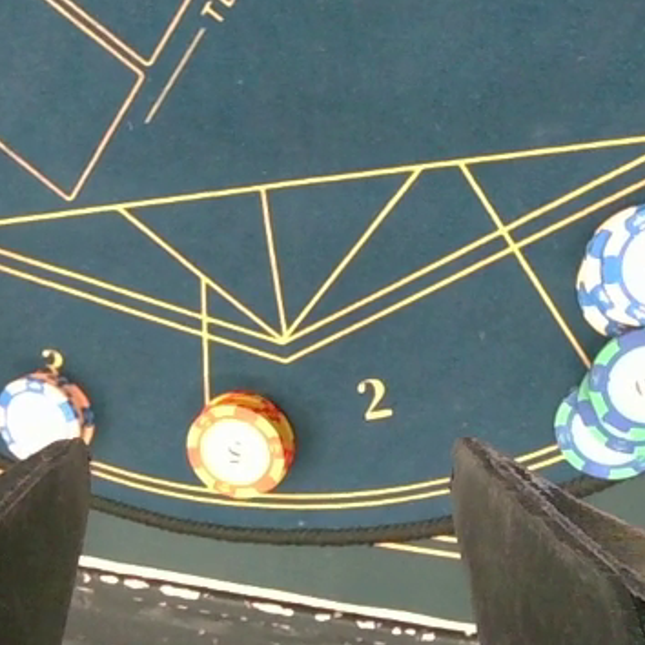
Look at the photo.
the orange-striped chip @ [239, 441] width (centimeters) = 4
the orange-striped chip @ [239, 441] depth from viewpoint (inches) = 12
